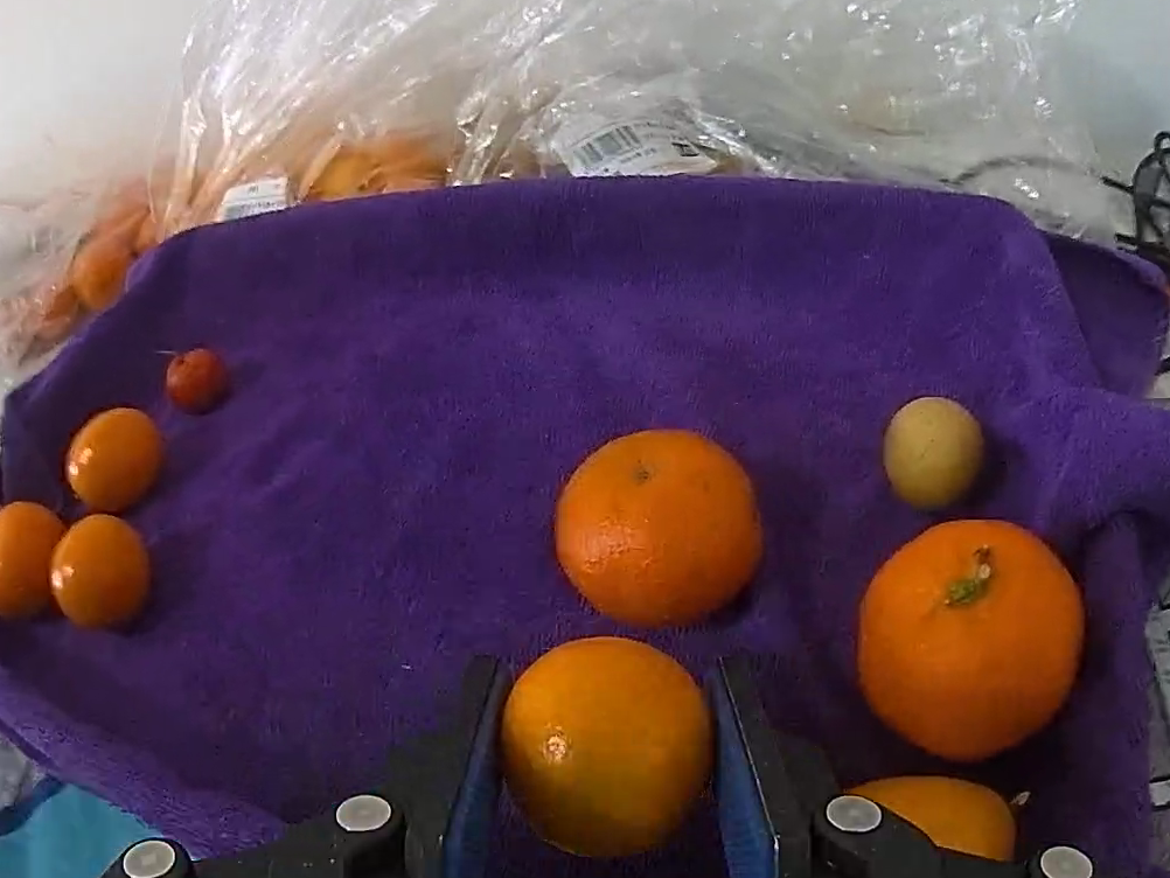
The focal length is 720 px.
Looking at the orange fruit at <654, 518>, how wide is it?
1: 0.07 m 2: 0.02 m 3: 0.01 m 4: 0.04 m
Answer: 4
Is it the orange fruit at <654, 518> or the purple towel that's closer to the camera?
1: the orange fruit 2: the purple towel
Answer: 1
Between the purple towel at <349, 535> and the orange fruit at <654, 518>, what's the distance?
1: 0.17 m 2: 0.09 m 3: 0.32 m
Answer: 2
